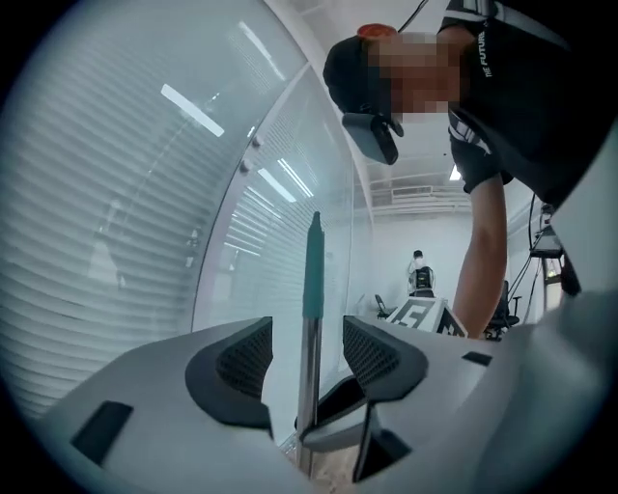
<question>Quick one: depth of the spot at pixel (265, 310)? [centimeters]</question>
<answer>39.4 cm</answer>
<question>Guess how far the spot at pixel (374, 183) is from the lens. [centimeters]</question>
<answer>322.4 cm</answer>
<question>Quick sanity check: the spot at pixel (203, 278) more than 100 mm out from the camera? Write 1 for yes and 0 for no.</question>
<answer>1</answer>
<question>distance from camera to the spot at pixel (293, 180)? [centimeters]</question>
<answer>51.9 cm</answer>
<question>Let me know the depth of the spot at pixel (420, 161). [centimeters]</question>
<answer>222.1 cm</answer>
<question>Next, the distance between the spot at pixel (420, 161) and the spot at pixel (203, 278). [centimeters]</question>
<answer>355.3 cm</answer>
